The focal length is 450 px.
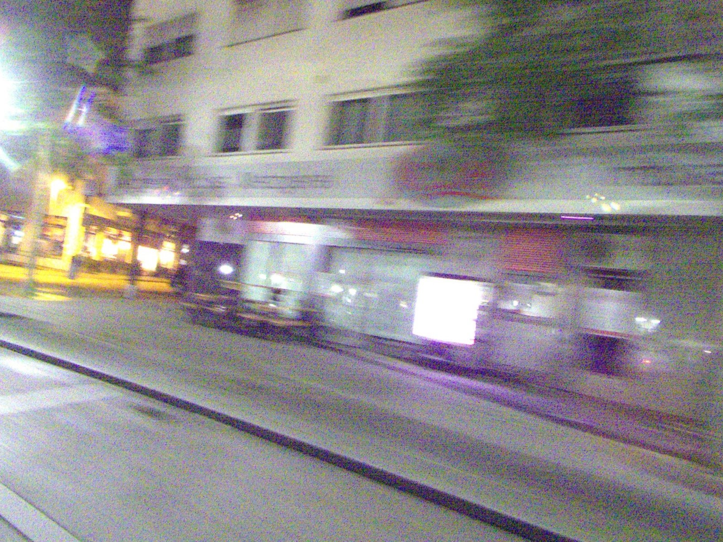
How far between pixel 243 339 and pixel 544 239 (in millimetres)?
6600

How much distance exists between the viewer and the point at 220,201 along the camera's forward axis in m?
12.6

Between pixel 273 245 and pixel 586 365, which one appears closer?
pixel 586 365

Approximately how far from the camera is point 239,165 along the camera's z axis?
1237 centimetres

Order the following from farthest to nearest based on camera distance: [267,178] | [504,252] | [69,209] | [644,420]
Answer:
[69,209] → [267,178] → [504,252] → [644,420]

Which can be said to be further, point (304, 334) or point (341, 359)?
point (304, 334)

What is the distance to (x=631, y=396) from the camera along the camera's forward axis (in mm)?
8177

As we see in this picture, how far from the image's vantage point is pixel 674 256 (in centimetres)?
824

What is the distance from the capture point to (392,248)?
35.9 feet

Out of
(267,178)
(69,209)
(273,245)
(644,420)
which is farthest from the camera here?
(69,209)

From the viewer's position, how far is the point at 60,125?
11811 mm

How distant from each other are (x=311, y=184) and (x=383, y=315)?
364 centimetres

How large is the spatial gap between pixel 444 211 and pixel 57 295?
11.9 meters

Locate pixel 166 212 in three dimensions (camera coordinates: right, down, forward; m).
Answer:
(-6.80, -1.97, 15.36)

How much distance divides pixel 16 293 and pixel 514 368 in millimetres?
13037

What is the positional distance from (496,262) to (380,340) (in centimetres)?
327

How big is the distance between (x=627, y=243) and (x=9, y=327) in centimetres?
1062

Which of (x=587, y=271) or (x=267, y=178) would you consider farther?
(x=267, y=178)

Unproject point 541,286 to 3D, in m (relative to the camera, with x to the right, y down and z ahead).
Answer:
(3.72, 0.30, 9.38)

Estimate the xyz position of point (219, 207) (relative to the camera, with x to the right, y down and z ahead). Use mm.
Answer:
(-4112, -1774, 12817)

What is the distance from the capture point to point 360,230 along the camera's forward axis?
37.5 ft

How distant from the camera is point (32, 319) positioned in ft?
27.0

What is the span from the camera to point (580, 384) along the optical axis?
865 centimetres
